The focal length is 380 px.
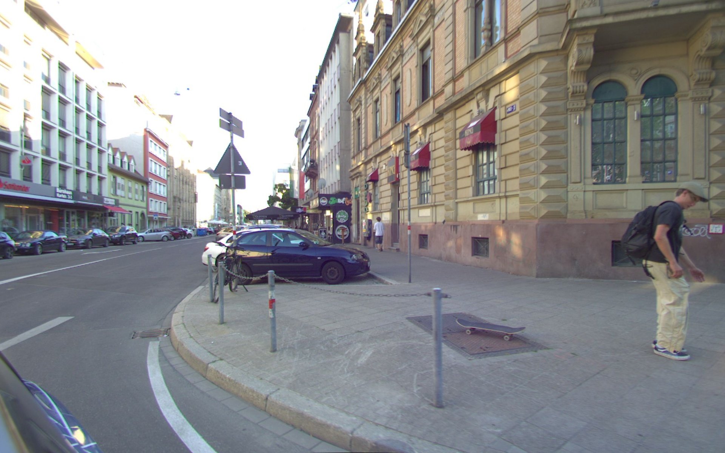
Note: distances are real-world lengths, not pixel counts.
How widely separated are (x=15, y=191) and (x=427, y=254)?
90.1 feet

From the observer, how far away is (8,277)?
11.9 m

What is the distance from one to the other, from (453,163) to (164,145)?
64570 mm

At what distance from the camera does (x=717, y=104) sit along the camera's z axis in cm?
752

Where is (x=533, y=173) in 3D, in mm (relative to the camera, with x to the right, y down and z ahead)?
(4119, -1165, 8782)

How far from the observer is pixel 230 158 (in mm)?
8545

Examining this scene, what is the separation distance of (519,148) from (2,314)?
1127 centimetres

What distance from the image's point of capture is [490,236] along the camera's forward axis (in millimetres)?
10301

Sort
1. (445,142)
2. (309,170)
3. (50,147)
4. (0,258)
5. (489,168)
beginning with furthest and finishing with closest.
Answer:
(309,170)
(50,147)
(0,258)
(445,142)
(489,168)

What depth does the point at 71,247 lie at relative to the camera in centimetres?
2586

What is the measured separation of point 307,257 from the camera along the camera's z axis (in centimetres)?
940

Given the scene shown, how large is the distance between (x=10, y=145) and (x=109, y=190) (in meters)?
16.8

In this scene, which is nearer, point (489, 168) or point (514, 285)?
point (514, 285)

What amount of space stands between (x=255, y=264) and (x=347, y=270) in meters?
2.37

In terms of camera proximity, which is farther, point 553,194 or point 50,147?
point 50,147

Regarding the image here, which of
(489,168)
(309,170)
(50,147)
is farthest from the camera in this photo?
(309,170)

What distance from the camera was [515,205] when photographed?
31.6 ft

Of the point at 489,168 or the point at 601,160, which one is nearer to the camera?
the point at 601,160

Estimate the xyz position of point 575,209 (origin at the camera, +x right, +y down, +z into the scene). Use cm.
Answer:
(485, -35, 836)

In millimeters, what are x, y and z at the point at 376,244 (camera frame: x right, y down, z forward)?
(967, 899, 18382)

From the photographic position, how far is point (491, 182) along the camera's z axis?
35.1 feet

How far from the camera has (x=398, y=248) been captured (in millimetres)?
17594

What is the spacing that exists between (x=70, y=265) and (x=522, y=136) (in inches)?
698
